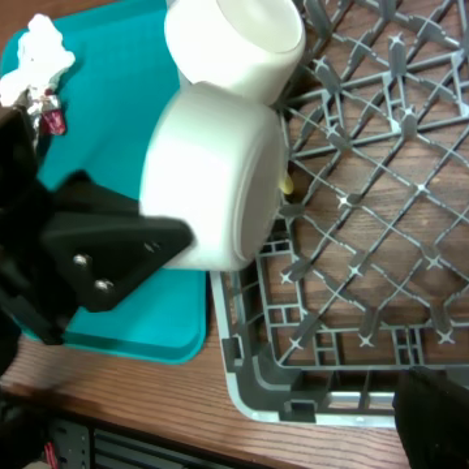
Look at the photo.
The square grey plastic lattice rack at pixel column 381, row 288 right of the gripper? Format: JSON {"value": true}
How far should the end effector advance along its axis to be level with the square grey plastic lattice rack (millimetres)? Format: JSON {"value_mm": 255}
